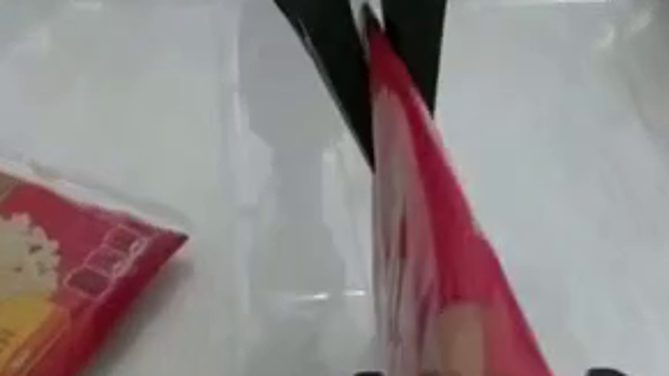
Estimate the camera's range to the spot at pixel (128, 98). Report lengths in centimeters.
It's roughly 33.3 cm from the lens.
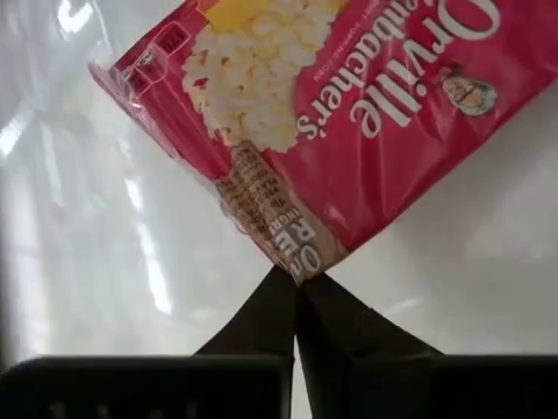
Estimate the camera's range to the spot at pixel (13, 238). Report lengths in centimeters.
It's roughly 41.2 cm from the lens.
